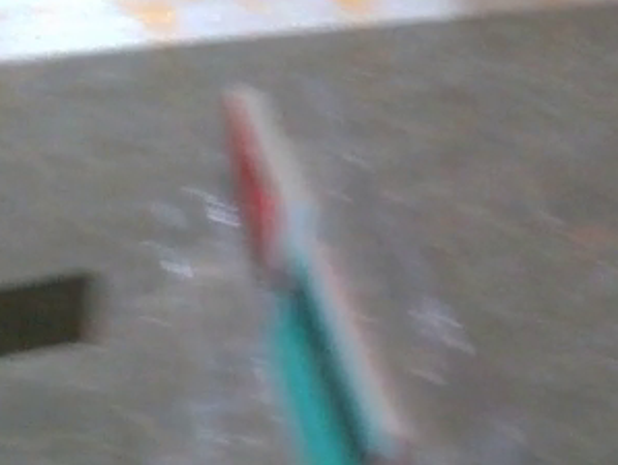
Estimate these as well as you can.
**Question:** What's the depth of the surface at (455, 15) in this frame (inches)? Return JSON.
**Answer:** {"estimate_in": 24.2}

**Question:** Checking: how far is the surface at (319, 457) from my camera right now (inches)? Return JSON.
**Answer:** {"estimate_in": 9.0}

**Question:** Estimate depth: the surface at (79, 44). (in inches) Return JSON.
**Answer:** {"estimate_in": 24.8}

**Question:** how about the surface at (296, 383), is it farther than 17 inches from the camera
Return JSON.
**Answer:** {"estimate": false}

